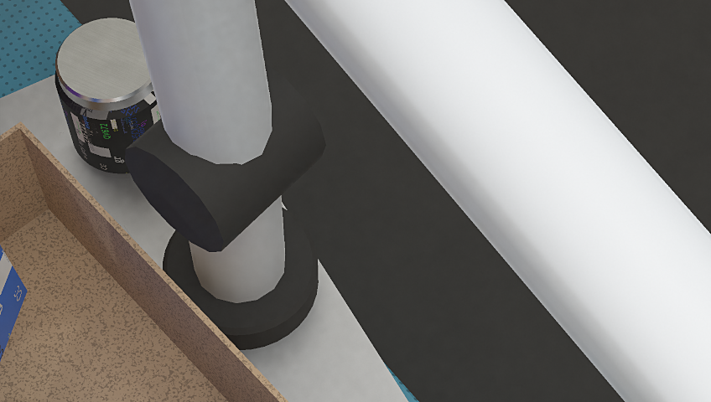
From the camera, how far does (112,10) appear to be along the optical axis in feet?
6.49

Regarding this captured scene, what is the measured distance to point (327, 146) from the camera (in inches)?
73.41

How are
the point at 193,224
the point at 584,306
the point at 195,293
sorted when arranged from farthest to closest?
the point at 195,293
the point at 193,224
the point at 584,306

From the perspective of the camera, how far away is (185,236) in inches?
36.29

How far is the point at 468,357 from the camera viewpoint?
171.0cm

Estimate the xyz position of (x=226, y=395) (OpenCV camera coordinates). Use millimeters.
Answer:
(-95, 144, 1008)

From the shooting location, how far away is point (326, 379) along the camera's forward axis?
3.379 feet

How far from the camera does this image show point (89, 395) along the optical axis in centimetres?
101.8

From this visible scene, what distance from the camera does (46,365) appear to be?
1.03 meters

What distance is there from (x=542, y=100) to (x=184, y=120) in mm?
337

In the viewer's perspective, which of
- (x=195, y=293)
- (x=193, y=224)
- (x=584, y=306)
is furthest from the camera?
(x=195, y=293)

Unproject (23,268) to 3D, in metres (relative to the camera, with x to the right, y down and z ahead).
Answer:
(-0.260, 0.053, 1.071)

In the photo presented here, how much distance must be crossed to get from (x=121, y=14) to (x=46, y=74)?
82.4 centimetres

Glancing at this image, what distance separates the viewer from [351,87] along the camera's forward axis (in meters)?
1.92

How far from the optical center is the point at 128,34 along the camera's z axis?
1.06 m

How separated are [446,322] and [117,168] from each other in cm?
72.1

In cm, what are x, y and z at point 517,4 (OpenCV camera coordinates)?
(23.6, -28.6, 199.3)

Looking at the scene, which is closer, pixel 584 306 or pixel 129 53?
pixel 584 306

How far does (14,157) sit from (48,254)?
3.80 inches

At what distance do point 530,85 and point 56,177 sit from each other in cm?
54.9

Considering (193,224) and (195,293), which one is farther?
(195,293)

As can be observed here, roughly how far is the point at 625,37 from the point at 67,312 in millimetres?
1144
